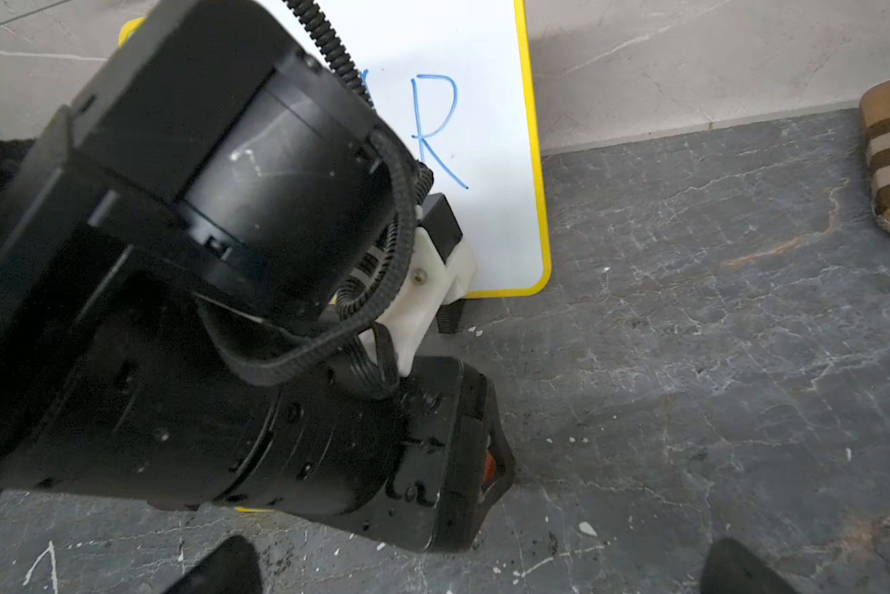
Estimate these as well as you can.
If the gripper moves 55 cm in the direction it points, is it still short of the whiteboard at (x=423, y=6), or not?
nope
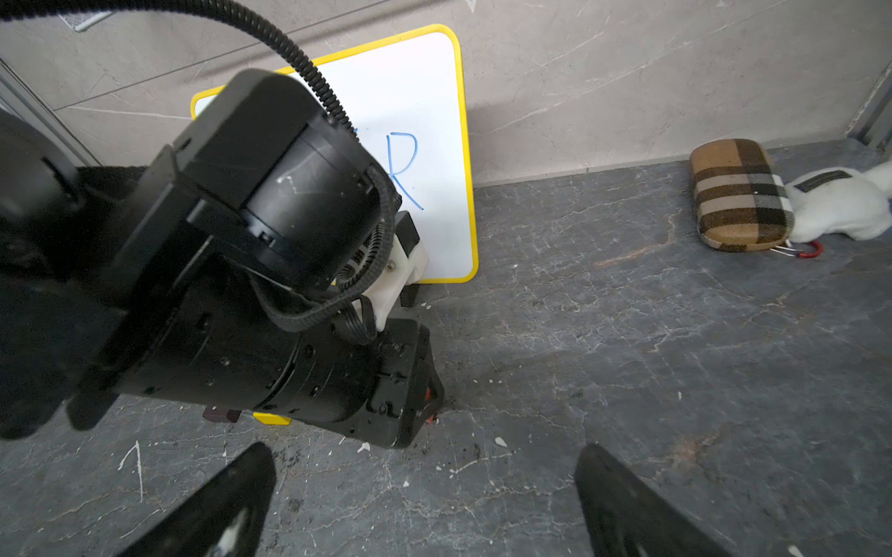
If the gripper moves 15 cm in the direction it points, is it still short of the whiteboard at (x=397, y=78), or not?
yep
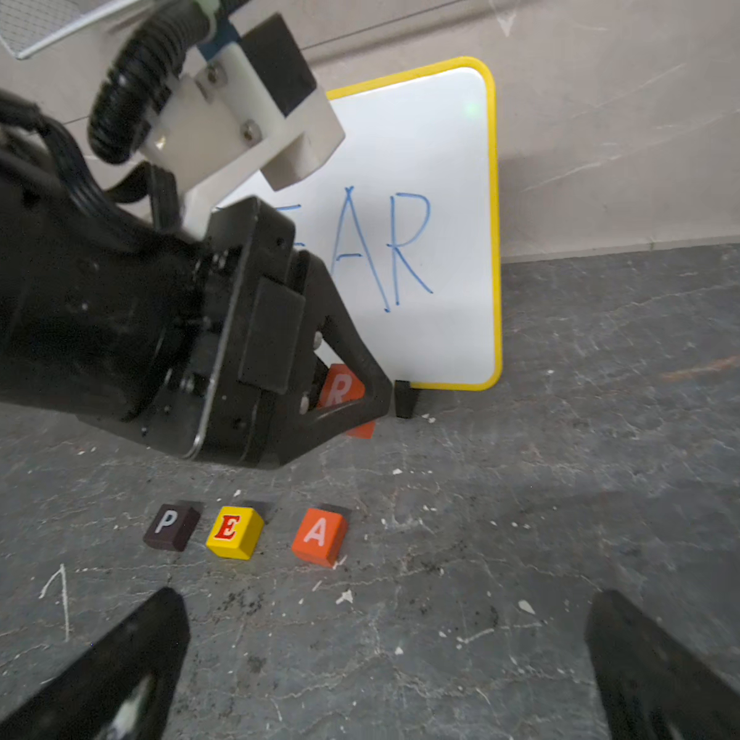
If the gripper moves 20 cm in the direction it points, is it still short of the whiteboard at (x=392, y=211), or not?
yep
